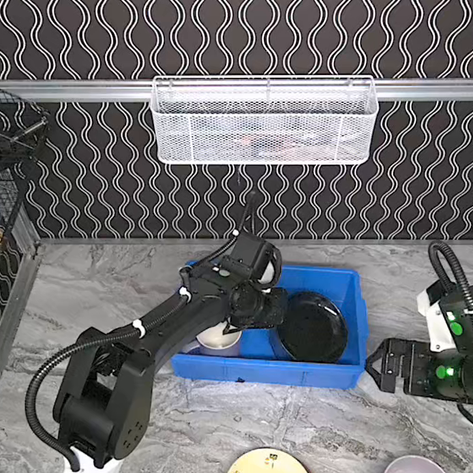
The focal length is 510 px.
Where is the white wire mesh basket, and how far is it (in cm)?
(326, 127), 96.3 cm
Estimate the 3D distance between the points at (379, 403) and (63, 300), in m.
0.705
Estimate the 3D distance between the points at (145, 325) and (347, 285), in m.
0.579
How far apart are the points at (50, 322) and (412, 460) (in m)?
0.758
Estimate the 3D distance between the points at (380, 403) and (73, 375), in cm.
61.2
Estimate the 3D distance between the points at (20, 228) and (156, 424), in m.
0.607
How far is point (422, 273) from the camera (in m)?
1.170
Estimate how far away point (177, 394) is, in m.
0.979
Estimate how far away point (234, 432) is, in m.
0.928
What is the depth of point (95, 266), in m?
1.181
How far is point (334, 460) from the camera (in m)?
0.897
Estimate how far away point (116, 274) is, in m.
1.167
